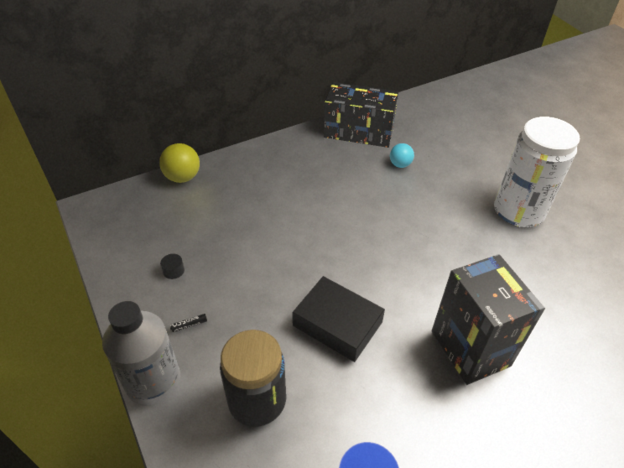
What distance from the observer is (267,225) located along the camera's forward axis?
78.5cm

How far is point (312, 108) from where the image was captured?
3.943 ft

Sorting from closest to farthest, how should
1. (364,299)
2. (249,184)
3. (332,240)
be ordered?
(364,299) < (332,240) < (249,184)

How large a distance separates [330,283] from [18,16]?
2.019 feet

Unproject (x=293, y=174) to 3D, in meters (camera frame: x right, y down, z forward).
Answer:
(-0.031, -0.097, 0.863)

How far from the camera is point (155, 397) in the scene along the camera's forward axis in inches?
23.00

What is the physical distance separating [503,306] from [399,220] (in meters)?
0.279

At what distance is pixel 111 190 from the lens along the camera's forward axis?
0.832m

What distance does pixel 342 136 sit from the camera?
36.18 inches

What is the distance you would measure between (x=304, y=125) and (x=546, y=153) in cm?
42.9

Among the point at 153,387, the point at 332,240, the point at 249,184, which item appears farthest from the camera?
the point at 249,184

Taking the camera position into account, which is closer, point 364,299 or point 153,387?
point 153,387

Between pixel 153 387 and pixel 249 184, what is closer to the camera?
pixel 153 387

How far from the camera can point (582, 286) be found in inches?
28.12

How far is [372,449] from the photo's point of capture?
26.5 centimetres

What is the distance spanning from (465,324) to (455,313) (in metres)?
0.019

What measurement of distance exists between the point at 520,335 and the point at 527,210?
9.87 inches

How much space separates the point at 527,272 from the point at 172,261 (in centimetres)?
48.8

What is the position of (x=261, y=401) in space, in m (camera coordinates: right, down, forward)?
(-0.051, 0.168, 0.532)

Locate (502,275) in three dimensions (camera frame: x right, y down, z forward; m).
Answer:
(0.206, 0.045, 0.569)

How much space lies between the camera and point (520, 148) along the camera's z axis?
71.1 cm

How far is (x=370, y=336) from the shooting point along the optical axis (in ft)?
2.115
